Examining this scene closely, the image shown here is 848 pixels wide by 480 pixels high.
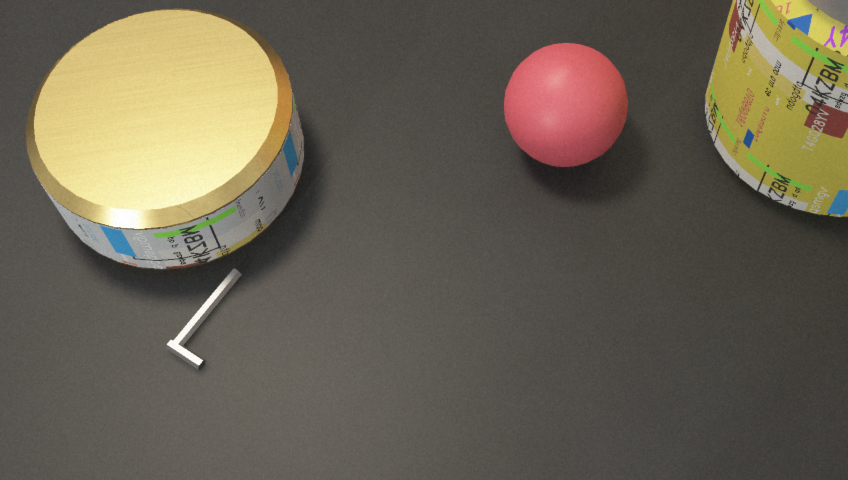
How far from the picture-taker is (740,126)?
0.340m

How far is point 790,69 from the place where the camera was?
0.304 m

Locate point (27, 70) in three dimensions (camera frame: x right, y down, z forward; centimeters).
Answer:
(-14.4, -6.2, 39.9)

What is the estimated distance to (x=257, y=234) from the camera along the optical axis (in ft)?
1.166

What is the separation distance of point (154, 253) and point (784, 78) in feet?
0.638

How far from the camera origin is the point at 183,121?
0.342 meters

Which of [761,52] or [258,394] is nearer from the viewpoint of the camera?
[761,52]

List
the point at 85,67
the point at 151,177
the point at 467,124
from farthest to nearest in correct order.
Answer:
the point at 467,124
the point at 85,67
the point at 151,177

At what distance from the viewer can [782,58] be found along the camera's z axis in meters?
0.303

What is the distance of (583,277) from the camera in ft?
1.143

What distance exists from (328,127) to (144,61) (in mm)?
66

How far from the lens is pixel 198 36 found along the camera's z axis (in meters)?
0.358

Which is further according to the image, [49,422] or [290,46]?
[290,46]

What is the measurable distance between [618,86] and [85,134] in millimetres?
167

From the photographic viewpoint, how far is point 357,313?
346 mm

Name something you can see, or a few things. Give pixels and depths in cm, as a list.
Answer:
- can (167,138): 33.9 cm
- ball (565,104): 33.7 cm

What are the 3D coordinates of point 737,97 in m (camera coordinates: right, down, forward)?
(0.096, -0.043, 0.335)

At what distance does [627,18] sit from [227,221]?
0.165 metres
